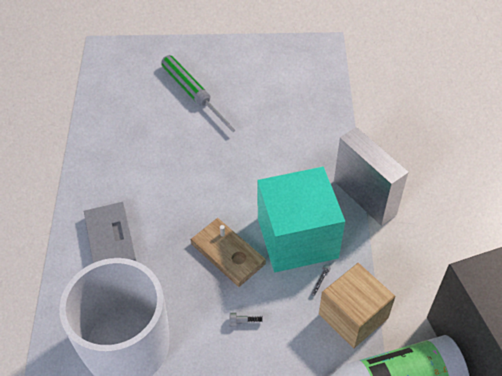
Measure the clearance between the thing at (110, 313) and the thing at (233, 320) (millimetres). 50
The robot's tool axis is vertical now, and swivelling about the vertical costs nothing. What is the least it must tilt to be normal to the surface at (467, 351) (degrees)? 90
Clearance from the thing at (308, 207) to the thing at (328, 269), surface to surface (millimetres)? 5
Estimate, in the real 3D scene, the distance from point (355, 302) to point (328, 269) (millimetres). 63
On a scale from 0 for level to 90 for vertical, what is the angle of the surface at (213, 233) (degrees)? 0
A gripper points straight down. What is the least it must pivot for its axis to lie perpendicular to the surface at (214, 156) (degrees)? 0
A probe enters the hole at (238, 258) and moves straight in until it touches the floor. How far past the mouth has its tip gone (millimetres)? 6
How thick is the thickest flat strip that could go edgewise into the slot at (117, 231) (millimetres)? 8
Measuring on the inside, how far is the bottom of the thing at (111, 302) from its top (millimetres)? 69
